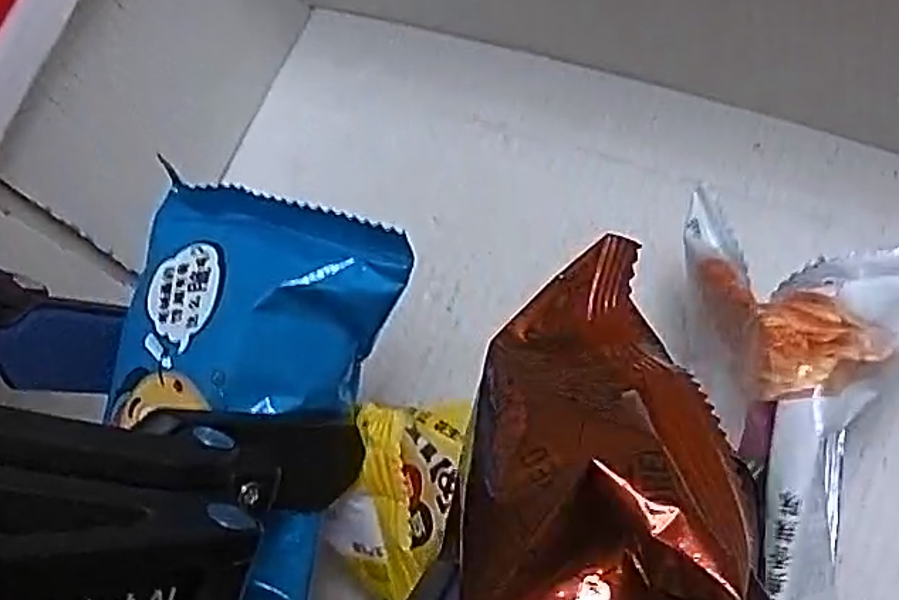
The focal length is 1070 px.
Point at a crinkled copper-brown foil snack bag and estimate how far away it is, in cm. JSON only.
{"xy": [608, 531], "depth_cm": 12.5}
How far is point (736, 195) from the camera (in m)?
0.26
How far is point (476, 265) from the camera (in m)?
0.27
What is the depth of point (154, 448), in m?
0.14
